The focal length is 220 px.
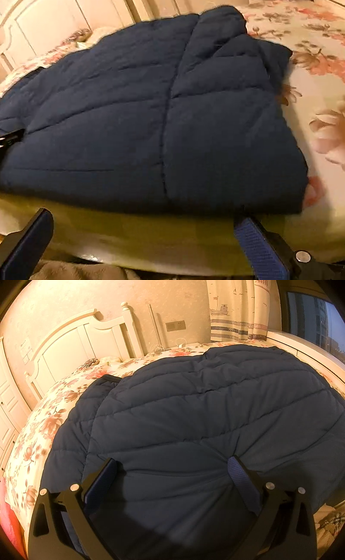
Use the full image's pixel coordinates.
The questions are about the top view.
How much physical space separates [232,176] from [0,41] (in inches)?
90.20

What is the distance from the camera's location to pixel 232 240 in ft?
0.38

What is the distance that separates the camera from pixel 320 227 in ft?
0.33

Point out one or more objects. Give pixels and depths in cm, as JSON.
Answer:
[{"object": "jacket", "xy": [142, 121], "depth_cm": 13.7}]

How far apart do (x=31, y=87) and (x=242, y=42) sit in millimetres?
312

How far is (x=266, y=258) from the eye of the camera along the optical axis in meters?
0.08

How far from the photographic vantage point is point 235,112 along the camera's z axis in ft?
0.40

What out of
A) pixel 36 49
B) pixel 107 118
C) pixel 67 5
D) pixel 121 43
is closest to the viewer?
pixel 107 118

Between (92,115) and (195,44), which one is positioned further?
(195,44)

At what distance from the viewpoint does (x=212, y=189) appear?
10.9 centimetres

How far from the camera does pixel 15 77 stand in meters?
0.58

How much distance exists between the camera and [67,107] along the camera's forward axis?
178 millimetres

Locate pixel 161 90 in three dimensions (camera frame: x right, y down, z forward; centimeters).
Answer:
(-0.7, -3.4, 15.1)

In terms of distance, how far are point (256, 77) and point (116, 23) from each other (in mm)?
1387

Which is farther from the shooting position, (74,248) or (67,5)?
(67,5)

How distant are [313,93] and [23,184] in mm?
284

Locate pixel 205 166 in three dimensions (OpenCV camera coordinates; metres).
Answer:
(0.017, 0.014, 0.112)

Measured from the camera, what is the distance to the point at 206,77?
147mm
